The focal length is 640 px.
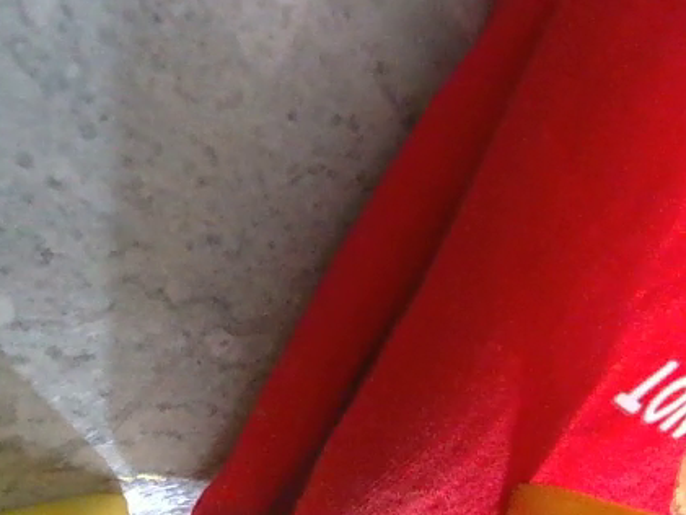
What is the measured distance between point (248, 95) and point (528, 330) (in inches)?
1.83

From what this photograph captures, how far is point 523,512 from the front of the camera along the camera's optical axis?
86mm

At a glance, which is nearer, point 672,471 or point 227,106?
point 227,106

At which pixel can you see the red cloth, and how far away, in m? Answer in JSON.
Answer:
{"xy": [556, 212], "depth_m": 0.077}

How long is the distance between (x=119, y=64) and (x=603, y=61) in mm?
51

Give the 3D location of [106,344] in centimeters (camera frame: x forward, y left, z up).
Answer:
(7.0, 2.7, -1.0)

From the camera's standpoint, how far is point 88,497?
81 millimetres

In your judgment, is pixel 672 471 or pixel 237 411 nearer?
pixel 237 411

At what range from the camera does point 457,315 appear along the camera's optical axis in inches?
3.15

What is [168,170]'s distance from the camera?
6.2cm

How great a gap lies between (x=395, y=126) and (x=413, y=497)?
0.167 feet

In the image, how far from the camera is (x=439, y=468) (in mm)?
88

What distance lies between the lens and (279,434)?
85mm

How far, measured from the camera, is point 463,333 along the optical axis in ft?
0.265

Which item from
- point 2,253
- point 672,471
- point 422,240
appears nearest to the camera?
point 2,253

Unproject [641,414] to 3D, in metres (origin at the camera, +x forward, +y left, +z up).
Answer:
(0.135, -0.062, -0.033)

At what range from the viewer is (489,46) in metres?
0.072

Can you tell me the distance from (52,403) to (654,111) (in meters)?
0.077
